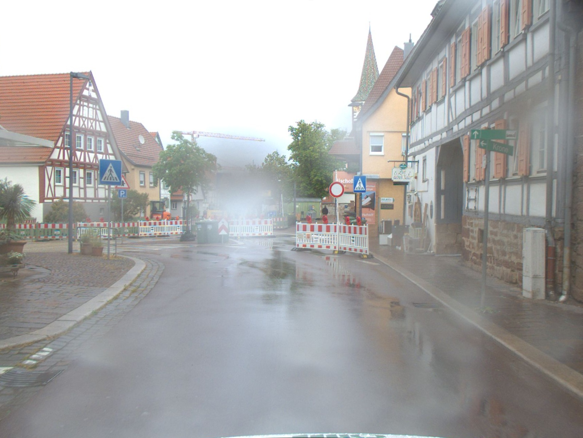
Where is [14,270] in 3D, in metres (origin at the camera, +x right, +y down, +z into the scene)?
(-5.61, 1.00, 12.09)

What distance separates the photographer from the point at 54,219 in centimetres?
4281

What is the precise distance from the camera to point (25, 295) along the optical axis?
10.1 meters

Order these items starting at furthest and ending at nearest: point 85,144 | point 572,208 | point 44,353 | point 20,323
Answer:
point 85,144 → point 572,208 → point 20,323 → point 44,353

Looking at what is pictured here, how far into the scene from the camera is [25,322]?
772 cm

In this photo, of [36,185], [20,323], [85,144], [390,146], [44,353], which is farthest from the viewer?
[85,144]

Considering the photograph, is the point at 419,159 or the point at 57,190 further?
the point at 57,190

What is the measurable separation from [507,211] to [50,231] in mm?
29516

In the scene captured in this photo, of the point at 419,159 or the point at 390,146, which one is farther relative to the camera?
the point at 390,146

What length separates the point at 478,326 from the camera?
26.4 ft

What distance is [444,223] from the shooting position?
65.9ft

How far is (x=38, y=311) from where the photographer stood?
28.3ft

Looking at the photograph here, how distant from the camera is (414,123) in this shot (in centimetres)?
2580

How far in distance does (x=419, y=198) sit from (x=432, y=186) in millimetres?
2702

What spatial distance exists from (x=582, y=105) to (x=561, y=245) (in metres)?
2.25

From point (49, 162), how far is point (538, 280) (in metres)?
40.0

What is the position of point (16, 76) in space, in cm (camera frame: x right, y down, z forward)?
(-2223, -1097, 4829)

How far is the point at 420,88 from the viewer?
2352cm

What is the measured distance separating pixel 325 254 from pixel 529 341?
15.5 meters

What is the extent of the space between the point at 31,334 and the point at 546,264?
7858 mm

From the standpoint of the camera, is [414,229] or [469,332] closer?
[469,332]

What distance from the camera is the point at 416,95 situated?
24.9m

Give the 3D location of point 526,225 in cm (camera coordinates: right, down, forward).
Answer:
(469, 13, 1161)
